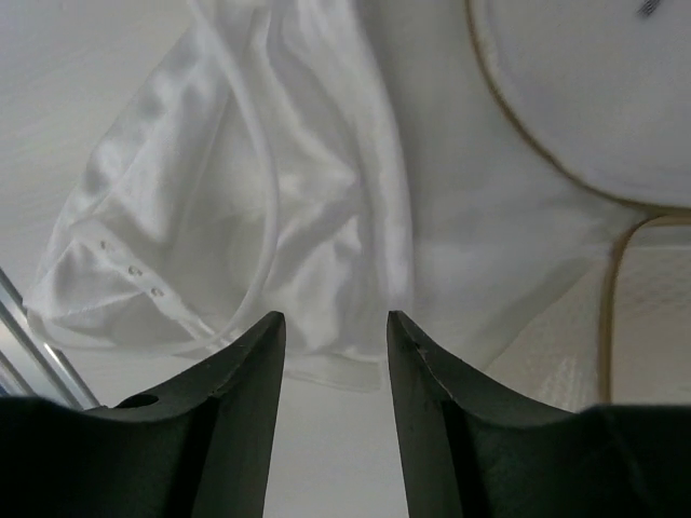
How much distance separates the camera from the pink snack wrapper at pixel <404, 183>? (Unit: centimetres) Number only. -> Not in the image
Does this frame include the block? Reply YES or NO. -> NO
Locate the bra with one point. -> <270, 216>
what depth is point <673, 377> at
(Unit: centimetres) Number only. -> 14.7
